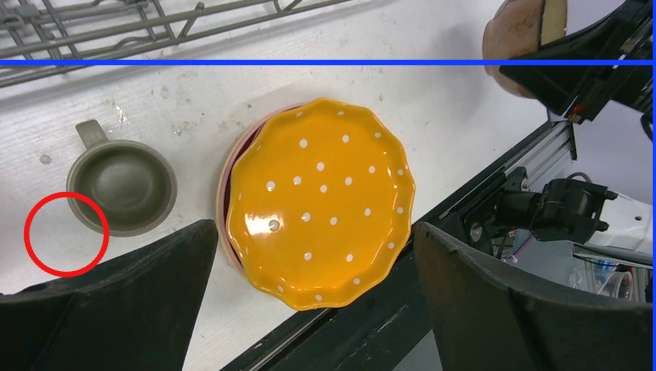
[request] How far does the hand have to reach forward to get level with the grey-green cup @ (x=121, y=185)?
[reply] Projected onto the approach axis, the distance from the fingertips to the grey-green cup @ (x=121, y=185) comes to 3.4 in.
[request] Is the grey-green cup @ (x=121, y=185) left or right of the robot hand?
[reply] To reach the grey-green cup @ (x=121, y=185), the hand has to go left.
